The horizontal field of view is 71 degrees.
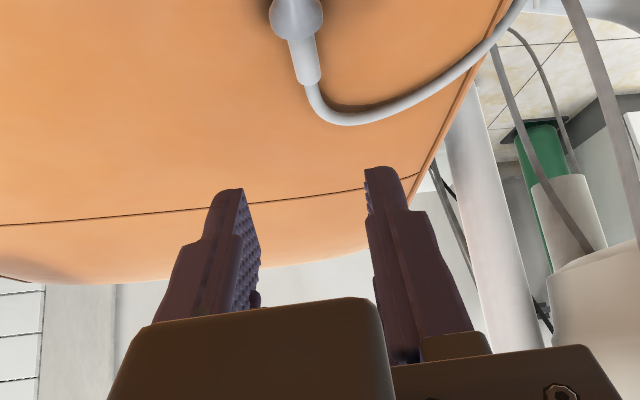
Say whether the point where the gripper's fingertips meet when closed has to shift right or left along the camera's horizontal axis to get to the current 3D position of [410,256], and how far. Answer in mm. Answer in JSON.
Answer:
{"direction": "right", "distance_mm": 25}

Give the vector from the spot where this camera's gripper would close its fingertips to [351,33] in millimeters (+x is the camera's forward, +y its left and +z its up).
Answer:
(79, -20, 92)

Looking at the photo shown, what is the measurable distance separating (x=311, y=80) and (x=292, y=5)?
0.05 metres

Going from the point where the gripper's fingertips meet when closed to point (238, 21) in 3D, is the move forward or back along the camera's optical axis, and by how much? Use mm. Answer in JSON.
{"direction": "forward", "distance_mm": 61}

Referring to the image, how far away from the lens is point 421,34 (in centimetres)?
24.9

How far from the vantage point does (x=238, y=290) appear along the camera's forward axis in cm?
12.5

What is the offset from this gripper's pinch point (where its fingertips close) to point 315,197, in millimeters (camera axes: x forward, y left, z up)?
(242, 0, 6)

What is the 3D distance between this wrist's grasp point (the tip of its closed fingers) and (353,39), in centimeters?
12.5

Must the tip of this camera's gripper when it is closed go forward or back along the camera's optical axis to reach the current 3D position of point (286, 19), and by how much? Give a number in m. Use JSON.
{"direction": "forward", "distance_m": 0.042}

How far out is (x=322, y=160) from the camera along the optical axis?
1.133ft

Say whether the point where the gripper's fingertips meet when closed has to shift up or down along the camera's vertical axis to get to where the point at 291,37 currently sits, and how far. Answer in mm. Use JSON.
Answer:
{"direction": "up", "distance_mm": 79}

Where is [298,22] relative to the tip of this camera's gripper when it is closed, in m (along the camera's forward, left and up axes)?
(0.042, 0.006, 0.083)

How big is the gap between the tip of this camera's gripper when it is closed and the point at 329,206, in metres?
0.27

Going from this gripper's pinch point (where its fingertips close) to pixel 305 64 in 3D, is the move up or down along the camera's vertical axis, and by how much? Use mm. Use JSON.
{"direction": "up", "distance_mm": 74}

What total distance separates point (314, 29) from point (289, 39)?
0.49 inches

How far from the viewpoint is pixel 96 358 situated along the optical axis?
1.41m

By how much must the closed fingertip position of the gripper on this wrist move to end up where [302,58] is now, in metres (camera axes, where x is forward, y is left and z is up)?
(0.068, 0.005, 0.075)

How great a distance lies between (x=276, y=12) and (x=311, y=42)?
0.03m

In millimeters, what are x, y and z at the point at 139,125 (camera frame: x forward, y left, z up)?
(278, 111, 46)

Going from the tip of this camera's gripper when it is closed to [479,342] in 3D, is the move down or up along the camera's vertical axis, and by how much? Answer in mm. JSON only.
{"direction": "down", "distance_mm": 22}
